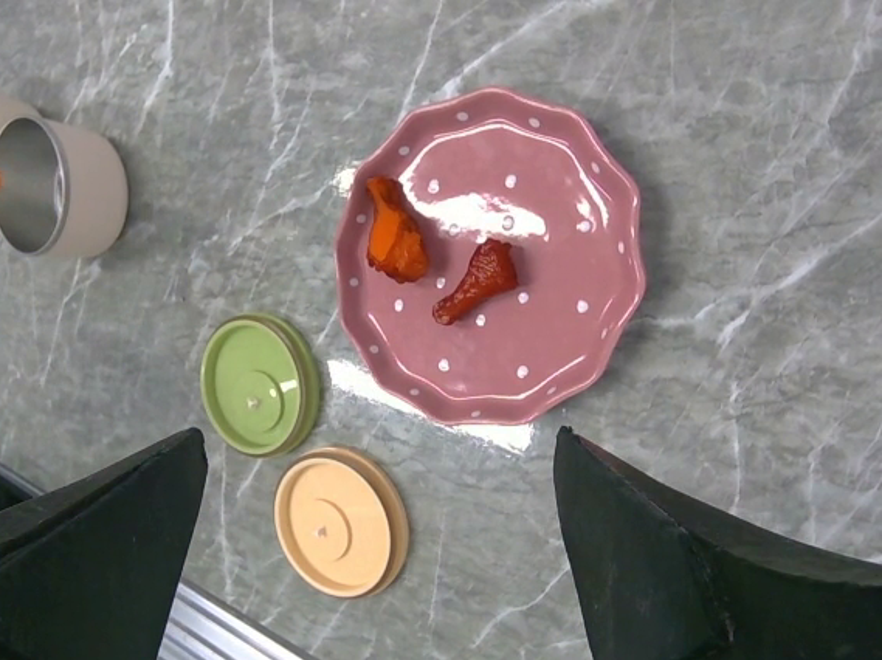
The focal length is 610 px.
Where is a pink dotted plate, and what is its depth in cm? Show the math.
Location: (572, 202)
Endpoints: (477, 92), (500, 425)
Span in the image = √((500 - 477)² + (425 - 92)²) = 334 px
Physical span ≈ 19.2 cm
Distance = focal length · physical span / span in the image = 610 · 19.2 / 334 = 35.1 cm
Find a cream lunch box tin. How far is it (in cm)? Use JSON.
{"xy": [64, 186], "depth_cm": 47.8}
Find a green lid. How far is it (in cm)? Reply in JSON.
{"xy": [259, 386], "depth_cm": 46.9}
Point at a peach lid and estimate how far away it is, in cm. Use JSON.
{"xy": [340, 522], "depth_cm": 44.4}
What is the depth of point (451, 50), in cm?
37.3
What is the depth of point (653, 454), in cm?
34.1
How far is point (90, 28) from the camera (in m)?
0.542
